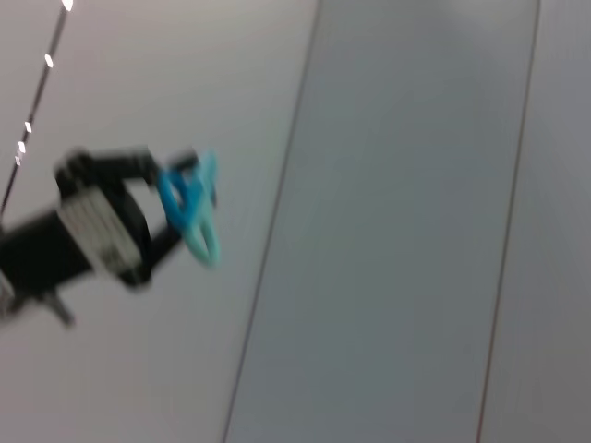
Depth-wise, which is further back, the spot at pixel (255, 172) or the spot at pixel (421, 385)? The spot at pixel (255, 172)
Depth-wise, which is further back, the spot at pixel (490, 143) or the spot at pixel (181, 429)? The spot at pixel (181, 429)
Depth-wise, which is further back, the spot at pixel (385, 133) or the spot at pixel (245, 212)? The spot at pixel (245, 212)
